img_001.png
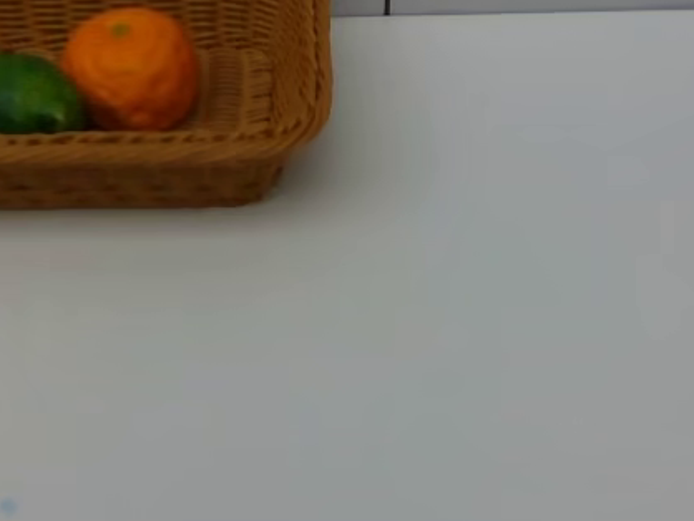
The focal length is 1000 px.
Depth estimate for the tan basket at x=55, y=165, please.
0.487m

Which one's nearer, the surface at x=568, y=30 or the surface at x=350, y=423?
the surface at x=350, y=423

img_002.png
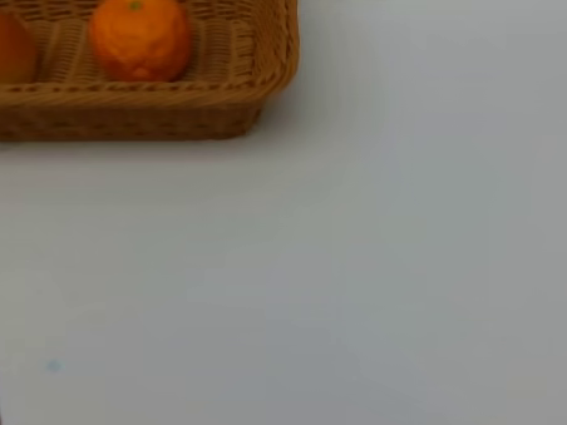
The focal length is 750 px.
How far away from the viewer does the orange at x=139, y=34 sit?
0.541m

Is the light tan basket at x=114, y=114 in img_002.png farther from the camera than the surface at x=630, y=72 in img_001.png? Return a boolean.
false

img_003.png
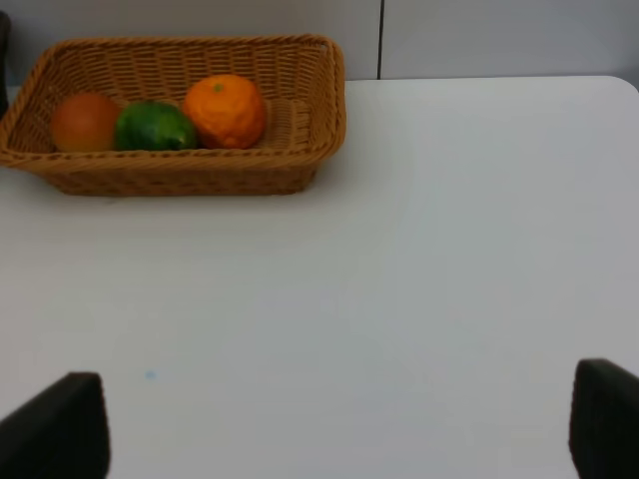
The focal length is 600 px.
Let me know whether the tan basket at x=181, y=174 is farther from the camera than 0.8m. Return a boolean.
false

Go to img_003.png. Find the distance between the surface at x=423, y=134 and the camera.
0.615m

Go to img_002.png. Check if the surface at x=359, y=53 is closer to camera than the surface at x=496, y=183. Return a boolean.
false

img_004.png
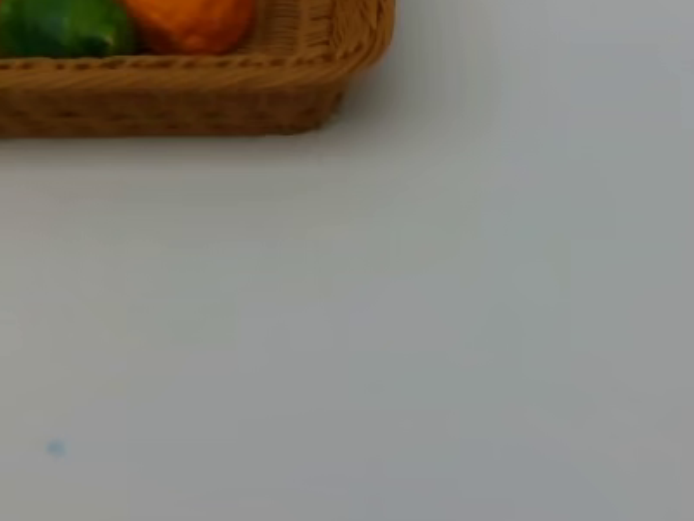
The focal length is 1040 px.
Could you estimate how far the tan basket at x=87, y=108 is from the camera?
0.522m

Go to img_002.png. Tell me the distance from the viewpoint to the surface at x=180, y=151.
0.547m

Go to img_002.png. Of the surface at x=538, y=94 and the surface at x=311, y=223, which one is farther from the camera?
the surface at x=538, y=94

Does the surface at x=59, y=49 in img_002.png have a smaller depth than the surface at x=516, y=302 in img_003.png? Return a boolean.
false

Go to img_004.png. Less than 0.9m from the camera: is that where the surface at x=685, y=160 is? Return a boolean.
true

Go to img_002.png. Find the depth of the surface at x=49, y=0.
0.633m

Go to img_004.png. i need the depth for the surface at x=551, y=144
0.545m

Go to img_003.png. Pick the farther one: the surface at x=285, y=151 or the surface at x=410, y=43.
the surface at x=410, y=43

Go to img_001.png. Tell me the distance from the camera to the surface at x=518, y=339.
0.491m

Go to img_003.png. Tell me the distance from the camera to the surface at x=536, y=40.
0.653m

